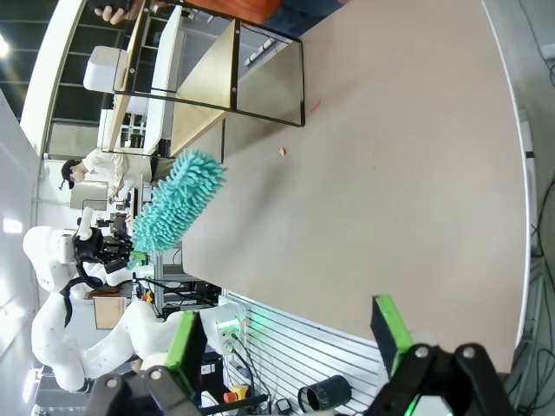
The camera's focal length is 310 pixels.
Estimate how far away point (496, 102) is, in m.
0.288
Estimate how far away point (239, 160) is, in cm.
83.6
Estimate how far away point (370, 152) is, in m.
0.461
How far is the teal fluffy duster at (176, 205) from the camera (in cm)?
65.0
